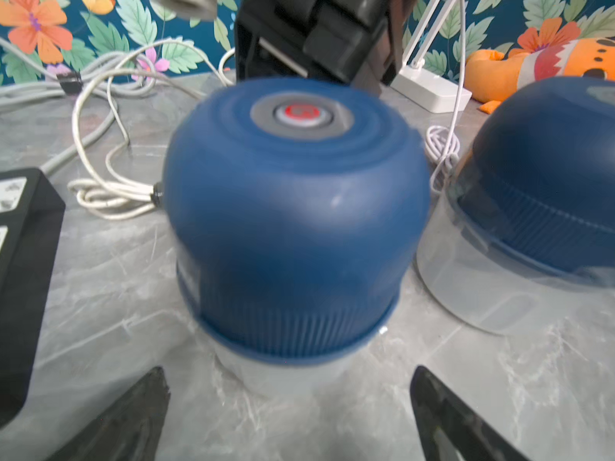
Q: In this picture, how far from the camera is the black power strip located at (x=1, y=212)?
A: around 16.0 cm
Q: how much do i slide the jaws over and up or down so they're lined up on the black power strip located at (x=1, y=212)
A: 18.1 cm to the left; 2.6 cm up
